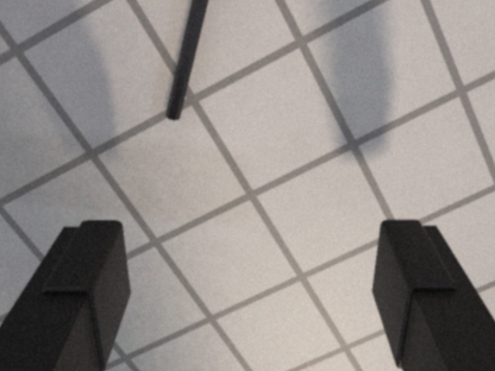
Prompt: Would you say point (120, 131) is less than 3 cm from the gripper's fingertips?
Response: No.

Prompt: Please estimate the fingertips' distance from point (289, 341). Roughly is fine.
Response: 2 in.

